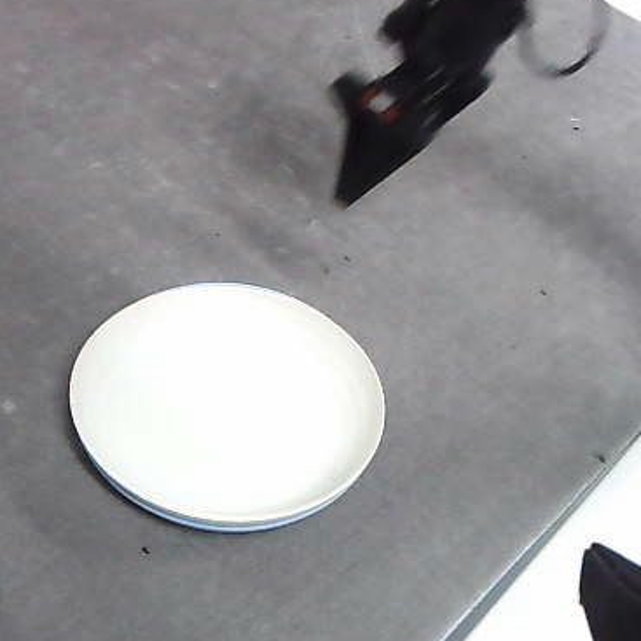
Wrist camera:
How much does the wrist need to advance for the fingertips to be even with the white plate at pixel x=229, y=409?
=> 15 in
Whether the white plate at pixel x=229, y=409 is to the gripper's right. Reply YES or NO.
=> NO
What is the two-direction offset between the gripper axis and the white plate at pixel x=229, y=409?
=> 2 in left / 5 in down
